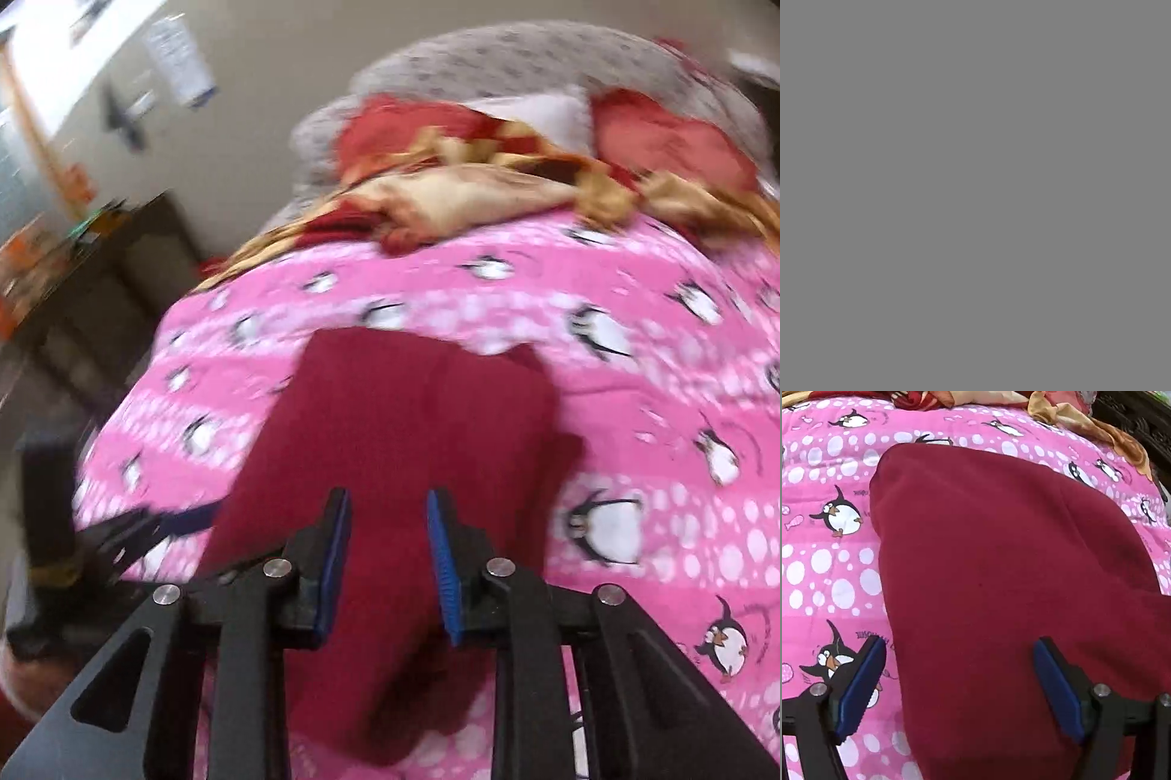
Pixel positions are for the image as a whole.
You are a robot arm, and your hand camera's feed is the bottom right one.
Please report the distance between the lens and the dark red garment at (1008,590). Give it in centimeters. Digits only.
11.9

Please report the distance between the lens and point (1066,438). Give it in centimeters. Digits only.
31.5

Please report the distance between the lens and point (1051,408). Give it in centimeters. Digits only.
34.7

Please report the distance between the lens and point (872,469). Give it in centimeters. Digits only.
21.0

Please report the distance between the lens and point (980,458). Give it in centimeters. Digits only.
17.1

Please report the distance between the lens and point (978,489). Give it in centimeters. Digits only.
15.1

